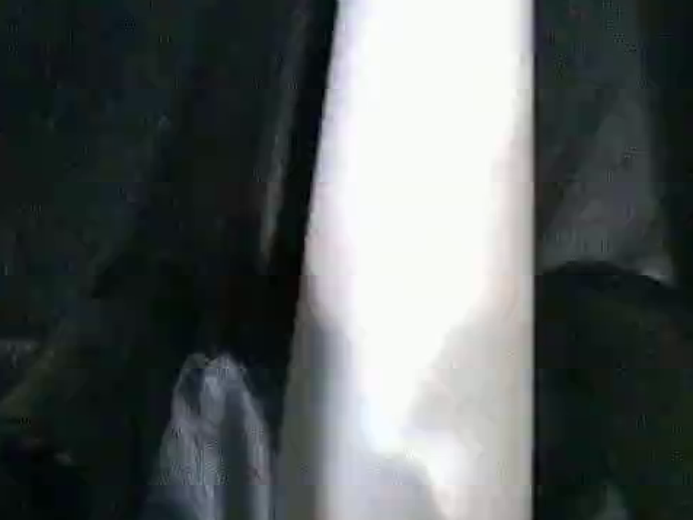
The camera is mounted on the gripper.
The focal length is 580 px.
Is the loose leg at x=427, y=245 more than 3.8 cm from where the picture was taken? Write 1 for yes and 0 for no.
1

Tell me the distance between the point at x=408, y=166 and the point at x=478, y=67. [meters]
0.018 m.

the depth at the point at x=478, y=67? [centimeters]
8.4 cm.

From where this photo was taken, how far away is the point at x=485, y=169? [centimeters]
8.3 cm.

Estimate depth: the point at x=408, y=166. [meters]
0.083 m.

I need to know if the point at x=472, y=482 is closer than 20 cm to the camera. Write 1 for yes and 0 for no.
1

